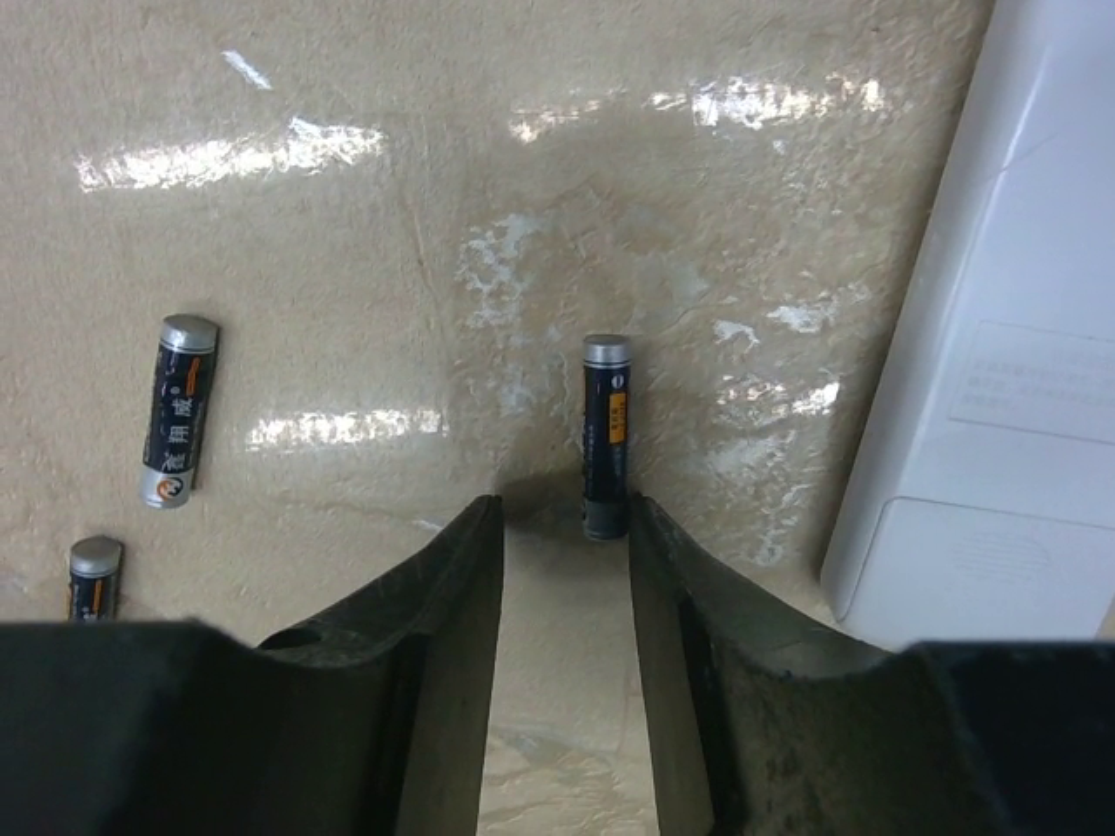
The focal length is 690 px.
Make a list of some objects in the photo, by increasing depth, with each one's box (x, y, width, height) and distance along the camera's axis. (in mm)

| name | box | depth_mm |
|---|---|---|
| white plastic box | [822, 0, 293, 648] | 127 |
| black battery | [582, 334, 49, 206] | 132 |
| black battery | [141, 315, 77, 194] | 137 |
| black battery | [68, 536, 56, 86] | 155 |

